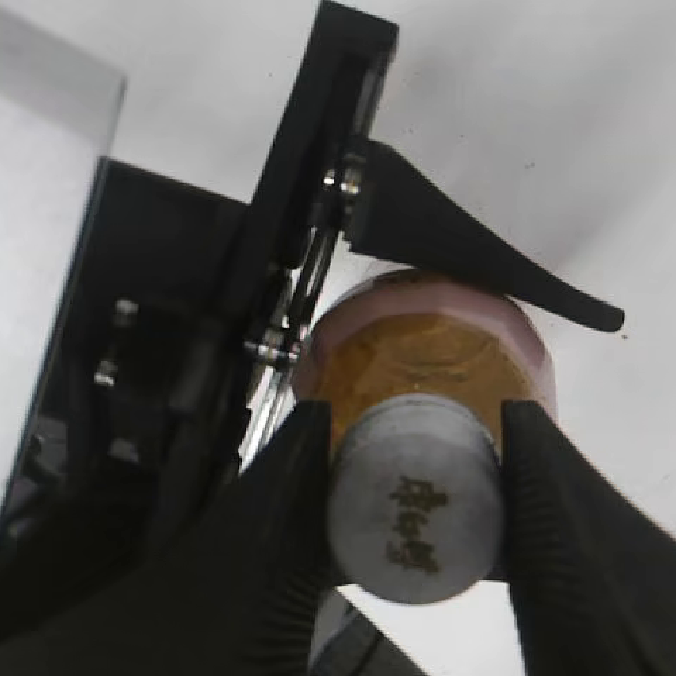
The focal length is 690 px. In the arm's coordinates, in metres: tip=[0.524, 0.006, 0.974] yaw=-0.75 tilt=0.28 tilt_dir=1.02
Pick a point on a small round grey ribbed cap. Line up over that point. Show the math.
Small round grey ribbed cap: at (414, 500)
Where the gripper would land: (419, 456)
Error right in the picture: about 0.000 m
Error up in the picture: about -0.001 m
Picture right, in the arm's axes = (cos(yaw), sin(yaw)) = (cos(-0.75), sin(-0.75)) = (0.732, -0.682)
Picture up, in the arm's axes = (-sin(yaw), cos(yaw)) = (0.682, 0.732)
Move = error right * picture right + error up * picture up = 0.000 * (0.732, -0.682) + (-0.001) * (0.682, 0.732) = (-0.001, -0.001) m
Goal = tip + move = (0.524, 0.006) + (-0.001, -0.001) = (0.523, 0.005) m
Distance to move = sqrt((-0.001)^2 + (-0.001)^2) = 0.001 m
Lined up already (within 0.02 m)? 0.001 < 0.02, so yes
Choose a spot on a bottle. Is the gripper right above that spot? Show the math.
Bottle: at (417, 355)
Where the gripper would land: (419, 456)
Error right in the picture: about -0.002 m
Error up in the picture: about 0.012 m
Picture right, in the arm's axes = (cos(yaw), sin(yaw)) = (cos(-0.75), sin(-0.75)) = (0.732, -0.682)
Picture up, in the arm's axes = (-sin(yaw), cos(yaw)) = (0.682, 0.732)
Move = error right * picture right + error up * picture up = -0.002 * (0.732, -0.682) + 0.012 * (0.682, 0.732) = (0.007, 0.010) m
Goal = tip + move = (0.524, 0.006) + (0.007, 0.010) = (0.531, 0.016) m
Distance to move = sqrt(0.007^2 + 0.010^2) = 0.012 m
Lined up (within 0.02 m)? 0.012 < 0.02, so yes
